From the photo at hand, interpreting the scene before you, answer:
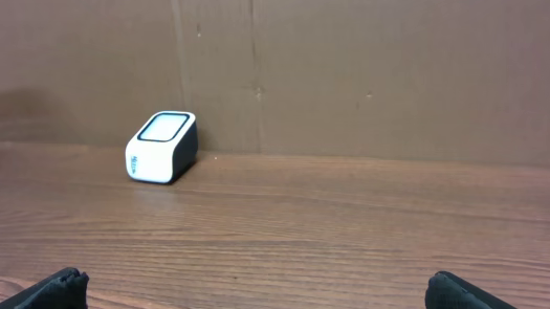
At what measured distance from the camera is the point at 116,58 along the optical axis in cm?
65.5

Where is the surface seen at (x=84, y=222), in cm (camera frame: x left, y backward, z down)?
(26.4, -45.8, 9.4)

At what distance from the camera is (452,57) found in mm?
533

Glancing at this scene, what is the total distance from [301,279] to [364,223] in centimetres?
12.9

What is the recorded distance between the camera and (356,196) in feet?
1.64

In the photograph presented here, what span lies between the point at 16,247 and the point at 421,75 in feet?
2.06

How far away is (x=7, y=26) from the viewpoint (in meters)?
0.68

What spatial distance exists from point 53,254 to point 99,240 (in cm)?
5.1

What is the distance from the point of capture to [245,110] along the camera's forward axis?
2.094 ft

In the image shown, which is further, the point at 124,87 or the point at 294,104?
the point at 124,87

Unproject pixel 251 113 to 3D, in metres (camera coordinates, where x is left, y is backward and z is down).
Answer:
(0.043, -0.639, -0.076)

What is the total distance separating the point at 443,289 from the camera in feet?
0.29

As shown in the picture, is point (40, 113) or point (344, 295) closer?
point (344, 295)

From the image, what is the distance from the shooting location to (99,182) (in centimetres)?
56.8

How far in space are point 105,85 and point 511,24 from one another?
0.71 meters

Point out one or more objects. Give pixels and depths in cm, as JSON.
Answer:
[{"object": "wall", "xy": [353, 61], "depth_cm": 56.6}]

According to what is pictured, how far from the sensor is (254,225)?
0.44 metres

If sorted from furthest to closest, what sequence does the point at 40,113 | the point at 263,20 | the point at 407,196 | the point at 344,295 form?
the point at 40,113 > the point at 263,20 > the point at 407,196 > the point at 344,295
